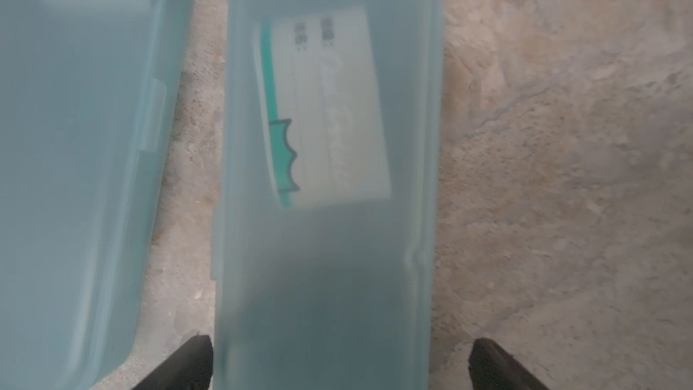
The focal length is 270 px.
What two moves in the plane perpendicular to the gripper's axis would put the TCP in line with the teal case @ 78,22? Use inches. left by 4 inches, then up by 4 inches
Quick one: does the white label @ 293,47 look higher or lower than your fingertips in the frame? higher
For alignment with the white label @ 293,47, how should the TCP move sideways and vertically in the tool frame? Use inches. left by 1 inch and up by 3 inches
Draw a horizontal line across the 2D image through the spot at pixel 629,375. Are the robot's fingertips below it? no
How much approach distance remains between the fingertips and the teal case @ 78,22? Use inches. about 2 inches
